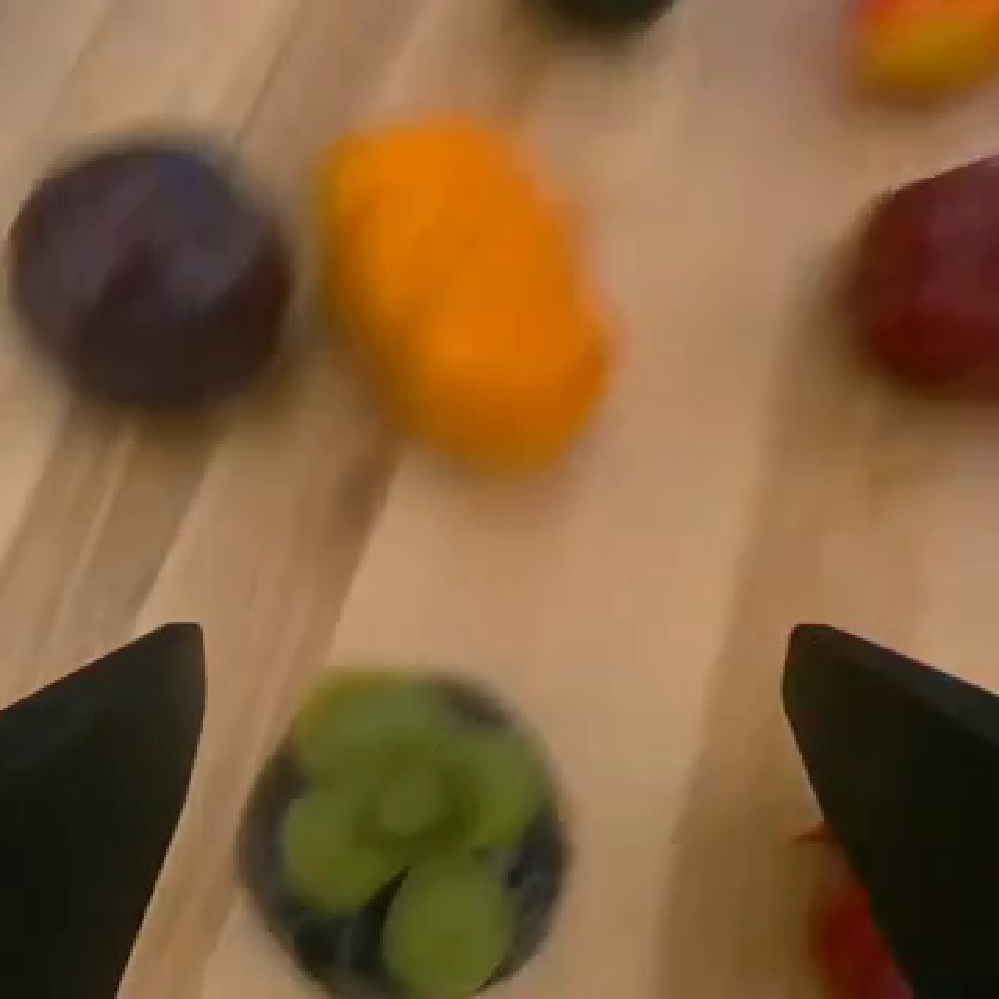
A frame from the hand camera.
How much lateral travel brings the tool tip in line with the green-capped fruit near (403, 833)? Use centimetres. Should be 1.4 cm to the left.
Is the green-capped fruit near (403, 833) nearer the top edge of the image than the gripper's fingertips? No.
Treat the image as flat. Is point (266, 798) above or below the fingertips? In the image, point (266, 798) is below the fingertips.
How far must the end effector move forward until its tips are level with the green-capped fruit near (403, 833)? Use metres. About 0.016 m, forward only.
